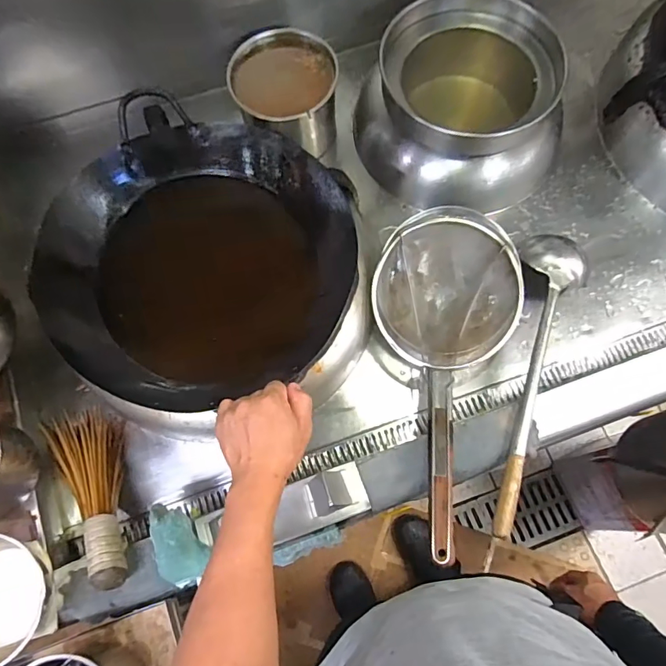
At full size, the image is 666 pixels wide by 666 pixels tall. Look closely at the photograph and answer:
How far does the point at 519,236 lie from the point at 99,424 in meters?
0.820

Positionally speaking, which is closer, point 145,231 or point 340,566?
point 145,231

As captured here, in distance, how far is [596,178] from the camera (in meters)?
0.931

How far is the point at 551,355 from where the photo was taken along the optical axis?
808mm

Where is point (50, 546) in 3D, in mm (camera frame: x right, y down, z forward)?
(-446, 342, 686)

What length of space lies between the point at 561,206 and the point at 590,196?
60mm

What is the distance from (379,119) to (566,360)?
22.09 inches

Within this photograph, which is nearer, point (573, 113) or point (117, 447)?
point (117, 447)

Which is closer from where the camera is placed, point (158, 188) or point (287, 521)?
point (287, 521)

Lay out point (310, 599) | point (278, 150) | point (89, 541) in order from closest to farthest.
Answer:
point (89, 541) → point (278, 150) → point (310, 599)

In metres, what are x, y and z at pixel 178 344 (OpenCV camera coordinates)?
(-0.251, 0.029, 0.763)

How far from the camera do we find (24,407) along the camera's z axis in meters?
0.788

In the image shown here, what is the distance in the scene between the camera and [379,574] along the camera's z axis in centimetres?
129.9

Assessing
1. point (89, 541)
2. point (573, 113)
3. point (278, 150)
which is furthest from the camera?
point (573, 113)

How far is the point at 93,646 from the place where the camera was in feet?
2.008

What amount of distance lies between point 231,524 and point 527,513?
4.010 feet

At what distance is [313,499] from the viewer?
652mm

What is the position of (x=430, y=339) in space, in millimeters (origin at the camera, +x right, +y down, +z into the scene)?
(164, 21, 770)

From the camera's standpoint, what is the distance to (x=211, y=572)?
1.336 feet

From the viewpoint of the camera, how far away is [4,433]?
725 millimetres

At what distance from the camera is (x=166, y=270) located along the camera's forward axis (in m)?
0.768

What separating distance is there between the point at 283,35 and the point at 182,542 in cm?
85.6

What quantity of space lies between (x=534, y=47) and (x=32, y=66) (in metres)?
0.918
